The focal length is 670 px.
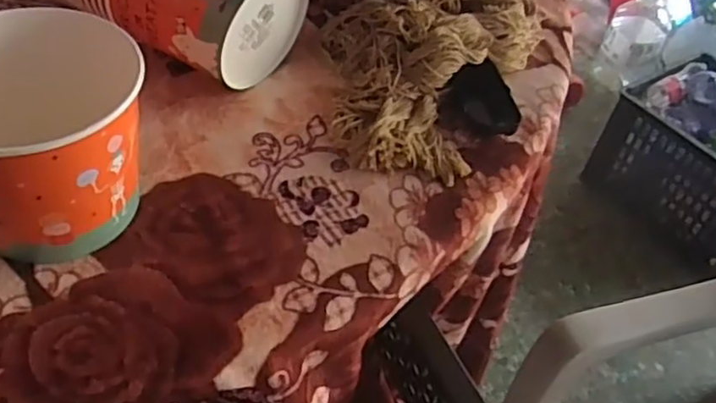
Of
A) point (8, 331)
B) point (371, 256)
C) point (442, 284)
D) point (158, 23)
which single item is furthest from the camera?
point (442, 284)

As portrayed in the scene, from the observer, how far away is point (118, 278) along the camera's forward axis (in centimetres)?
51.1

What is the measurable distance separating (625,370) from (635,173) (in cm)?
47.8

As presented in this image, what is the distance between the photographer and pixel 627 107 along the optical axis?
5.007 ft

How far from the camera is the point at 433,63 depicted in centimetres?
66.8

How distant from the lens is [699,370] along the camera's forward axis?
143.7cm

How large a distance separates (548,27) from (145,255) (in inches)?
21.64

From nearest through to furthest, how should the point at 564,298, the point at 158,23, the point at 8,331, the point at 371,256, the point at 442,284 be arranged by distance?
the point at 8,331 → the point at 371,256 → the point at 158,23 → the point at 442,284 → the point at 564,298

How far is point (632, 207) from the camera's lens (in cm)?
166.6

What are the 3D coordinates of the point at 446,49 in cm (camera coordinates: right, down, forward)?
(8.8, -15.3, 66.6)

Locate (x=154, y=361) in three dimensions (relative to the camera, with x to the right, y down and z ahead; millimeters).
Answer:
(-143, 111, 471)

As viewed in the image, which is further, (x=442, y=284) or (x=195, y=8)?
(x=442, y=284)

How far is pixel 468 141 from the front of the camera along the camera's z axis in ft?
2.16

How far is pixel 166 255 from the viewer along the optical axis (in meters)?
0.53

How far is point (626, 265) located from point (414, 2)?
1.11m

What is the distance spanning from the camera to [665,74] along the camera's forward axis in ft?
5.23

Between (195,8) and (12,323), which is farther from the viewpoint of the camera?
(195,8)

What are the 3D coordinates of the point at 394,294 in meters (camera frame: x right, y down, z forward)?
(0.030, 0.075, 0.557)

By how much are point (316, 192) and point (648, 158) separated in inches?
47.66

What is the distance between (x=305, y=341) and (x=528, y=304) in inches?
43.13

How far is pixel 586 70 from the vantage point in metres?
2.06

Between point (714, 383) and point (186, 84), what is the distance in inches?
48.19
